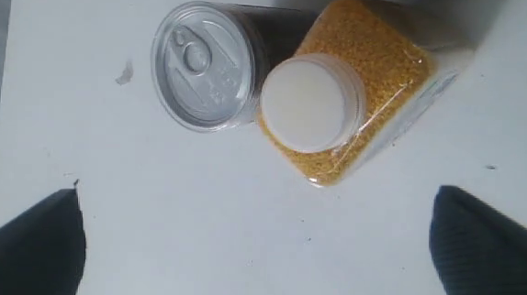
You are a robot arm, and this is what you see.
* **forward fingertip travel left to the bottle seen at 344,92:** 59 millimeters
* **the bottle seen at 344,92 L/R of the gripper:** right
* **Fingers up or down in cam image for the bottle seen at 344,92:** up
